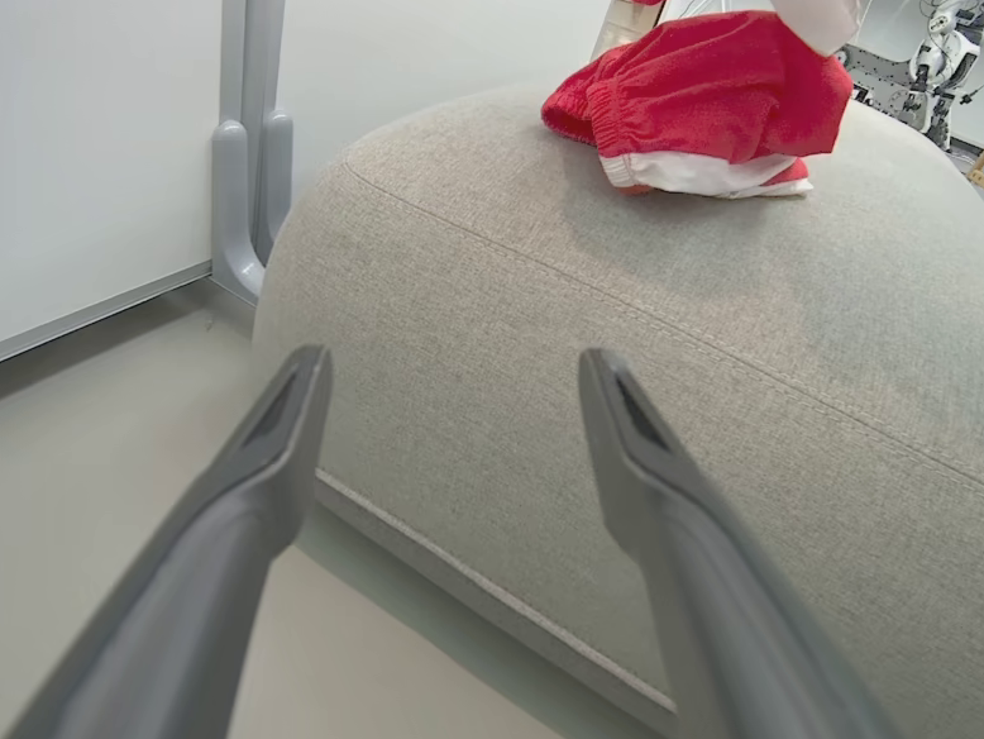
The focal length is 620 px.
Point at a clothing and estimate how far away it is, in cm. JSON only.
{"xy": [703, 108], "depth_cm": 33.3}
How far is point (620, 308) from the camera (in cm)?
32.3
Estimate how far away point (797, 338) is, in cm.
31.0
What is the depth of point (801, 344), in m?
0.31
